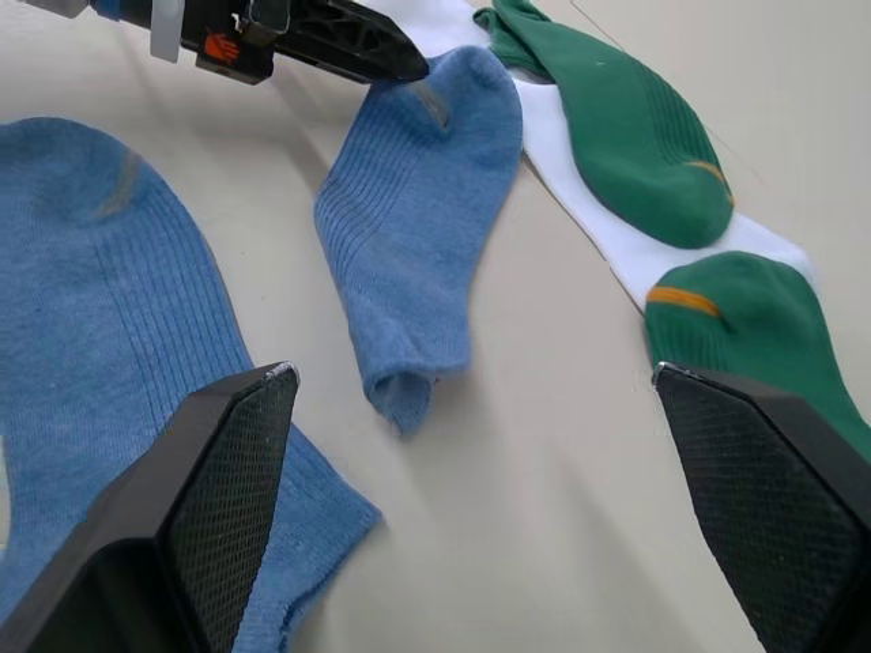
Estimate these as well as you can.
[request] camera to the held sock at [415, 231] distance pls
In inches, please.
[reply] 8.9 inches
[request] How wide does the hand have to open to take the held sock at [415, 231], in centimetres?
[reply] 7.3 centimetres
